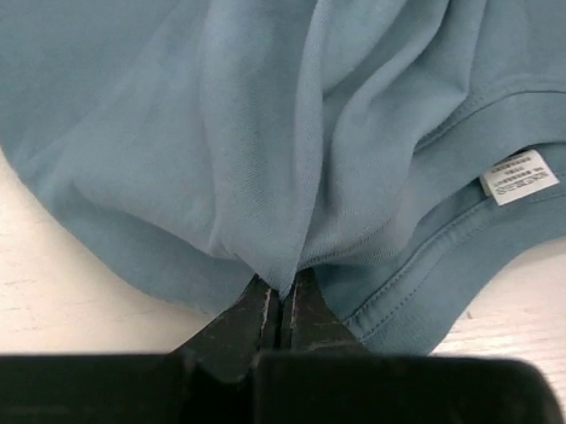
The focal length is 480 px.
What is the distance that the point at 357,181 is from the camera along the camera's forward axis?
0.469ft

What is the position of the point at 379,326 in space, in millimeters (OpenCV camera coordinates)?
(39, 47, 190)

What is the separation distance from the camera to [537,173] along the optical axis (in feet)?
0.607

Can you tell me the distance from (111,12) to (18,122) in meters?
0.066

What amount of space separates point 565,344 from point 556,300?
0.020 meters

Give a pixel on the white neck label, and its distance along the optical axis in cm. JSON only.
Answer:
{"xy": [520, 175], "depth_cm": 18.5}

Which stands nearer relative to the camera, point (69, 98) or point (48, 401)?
point (48, 401)

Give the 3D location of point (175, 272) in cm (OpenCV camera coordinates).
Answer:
(-4.5, 2.5, 20.1)

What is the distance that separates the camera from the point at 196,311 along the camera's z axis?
0.214 meters

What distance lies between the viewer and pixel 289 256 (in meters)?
0.131

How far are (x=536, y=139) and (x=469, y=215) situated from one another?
3.9cm

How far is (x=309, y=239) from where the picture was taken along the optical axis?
0.140 m

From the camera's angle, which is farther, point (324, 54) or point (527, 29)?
point (527, 29)

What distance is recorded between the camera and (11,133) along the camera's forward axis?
21.8 centimetres

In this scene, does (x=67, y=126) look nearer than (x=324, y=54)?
No

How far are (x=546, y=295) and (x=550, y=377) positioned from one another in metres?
0.037

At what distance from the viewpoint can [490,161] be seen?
177mm

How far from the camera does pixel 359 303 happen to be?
19.0cm

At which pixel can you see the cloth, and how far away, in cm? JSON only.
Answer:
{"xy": [352, 86], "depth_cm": 15.8}
